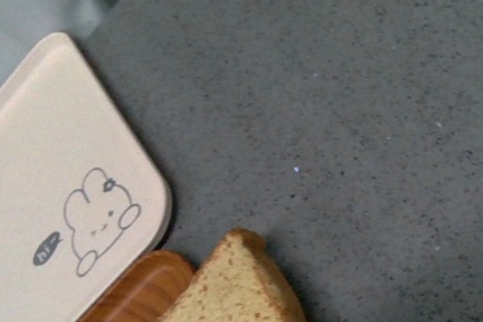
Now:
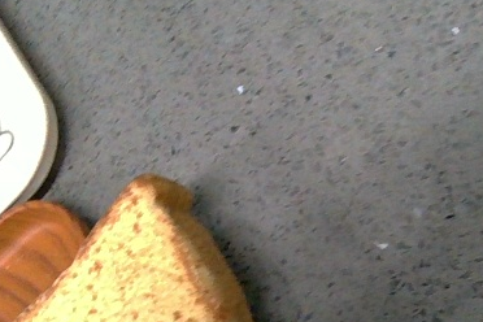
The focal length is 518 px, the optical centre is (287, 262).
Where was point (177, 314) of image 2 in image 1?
[257, 315]
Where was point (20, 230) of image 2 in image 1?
[146, 271]
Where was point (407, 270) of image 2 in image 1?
[410, 286]
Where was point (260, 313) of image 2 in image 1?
[312, 320]
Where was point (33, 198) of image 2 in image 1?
[155, 248]
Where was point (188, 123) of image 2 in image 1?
[261, 194]
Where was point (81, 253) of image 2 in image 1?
[194, 280]
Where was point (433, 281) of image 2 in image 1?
[427, 292]
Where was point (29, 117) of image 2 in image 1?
[151, 194]
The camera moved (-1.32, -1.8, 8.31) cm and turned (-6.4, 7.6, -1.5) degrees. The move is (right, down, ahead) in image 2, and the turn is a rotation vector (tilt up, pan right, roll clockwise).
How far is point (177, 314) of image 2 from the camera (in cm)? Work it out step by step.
Match in image 1: (257, 315)
Lens distortion: small
Corrected for the turn = (257, 315) rotated by (6.4, -7.6, 1.5) degrees = (187, 256)
Parallax in y = 256 - 314 = -58 px
Pixels from centre = 256 - 262 = -6 px
Depth = (focal length × move down - pixels from centre × move ahead) / parallax = (518 × (-1.8) - (-6) × 8.31) / (-58) = (-932.4 - (-49.86)) / (-58) = -882.54 / (-58) = 15.2 cm
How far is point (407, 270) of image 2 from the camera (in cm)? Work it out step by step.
Match in image 1: (410, 286)
Lens distortion: small
Corrected for the turn = (410, 286) rotated by (6.4, -7.6, 1.5) degrees = (339, 230)
Parallax in x = 339 - 407 = -68 px
Pixels from centre = 339 - 287 = 52 px
Depth = (focal length × move right - pixels from centre × move ahead) / parallax = (518 × (-1.32) - 52 × 8.31) / (-68) = (-683.76 - 432.12) / (-68) = -1115.88 / (-68) = 16.4 cm
